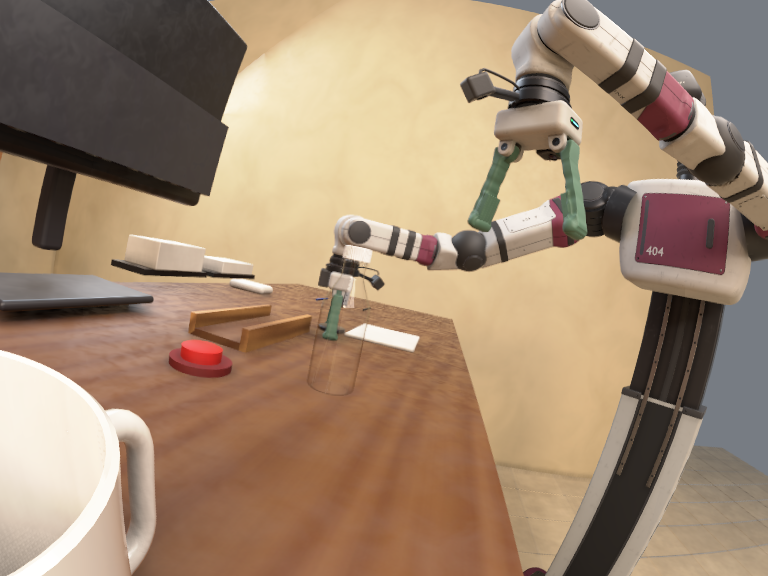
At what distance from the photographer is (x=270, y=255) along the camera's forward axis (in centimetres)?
234.8

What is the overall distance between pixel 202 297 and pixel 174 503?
80.8cm

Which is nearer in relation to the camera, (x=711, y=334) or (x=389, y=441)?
(x=389, y=441)

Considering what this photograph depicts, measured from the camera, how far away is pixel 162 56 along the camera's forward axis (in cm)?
53.2

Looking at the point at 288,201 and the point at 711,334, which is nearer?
the point at 711,334

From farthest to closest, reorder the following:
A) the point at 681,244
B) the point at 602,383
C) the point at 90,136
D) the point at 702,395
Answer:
the point at 602,383
the point at 702,395
the point at 681,244
the point at 90,136

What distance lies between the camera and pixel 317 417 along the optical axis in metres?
0.369

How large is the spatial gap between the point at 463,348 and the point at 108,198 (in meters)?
3.023

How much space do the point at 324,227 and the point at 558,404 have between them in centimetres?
179.1

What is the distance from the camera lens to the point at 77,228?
8.722 feet

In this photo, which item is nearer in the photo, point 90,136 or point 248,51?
point 90,136

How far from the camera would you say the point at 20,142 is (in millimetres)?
323

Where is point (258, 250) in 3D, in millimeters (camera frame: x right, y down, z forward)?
(-805, -241, 2361)

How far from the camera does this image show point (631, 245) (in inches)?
24.37

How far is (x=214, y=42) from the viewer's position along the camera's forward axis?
0.652m

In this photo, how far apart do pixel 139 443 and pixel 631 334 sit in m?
2.504

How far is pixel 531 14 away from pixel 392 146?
1.453 m

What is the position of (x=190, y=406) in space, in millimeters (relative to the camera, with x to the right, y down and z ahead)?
(-178, 109, 310)

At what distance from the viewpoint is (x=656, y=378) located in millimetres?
670

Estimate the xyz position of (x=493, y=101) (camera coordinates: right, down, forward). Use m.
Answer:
(0.683, -1.163, 2.130)

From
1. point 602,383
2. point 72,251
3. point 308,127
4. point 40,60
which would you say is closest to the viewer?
point 40,60

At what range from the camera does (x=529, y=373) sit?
6.930ft

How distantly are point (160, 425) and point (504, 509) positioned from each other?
0.279m
